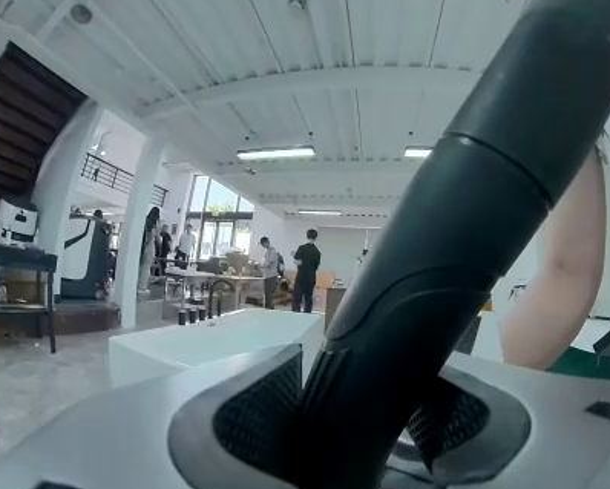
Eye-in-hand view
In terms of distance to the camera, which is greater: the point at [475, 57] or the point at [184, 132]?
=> The point at [184, 132].
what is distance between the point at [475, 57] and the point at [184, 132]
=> 3.90 meters.
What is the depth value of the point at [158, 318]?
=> 3.40 meters.
